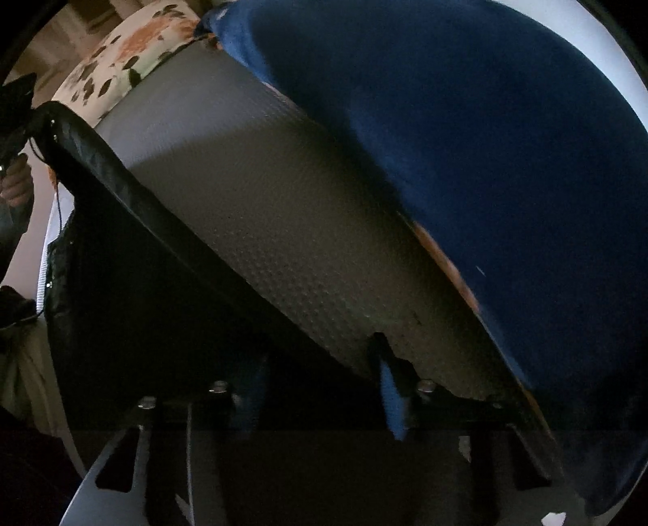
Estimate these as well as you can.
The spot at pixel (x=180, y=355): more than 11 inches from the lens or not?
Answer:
no
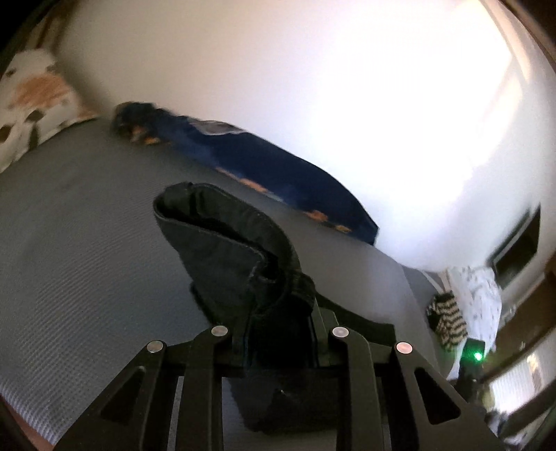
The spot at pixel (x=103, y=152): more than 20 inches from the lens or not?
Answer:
no
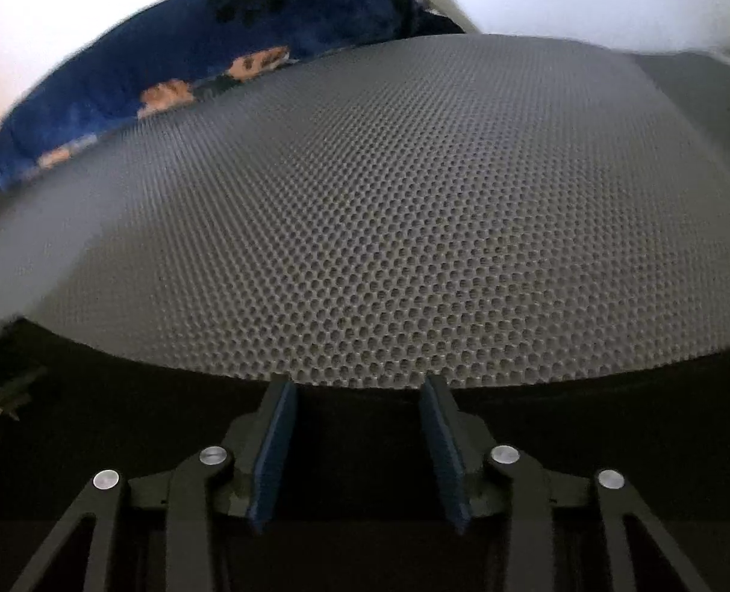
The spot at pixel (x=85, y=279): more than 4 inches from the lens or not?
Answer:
yes
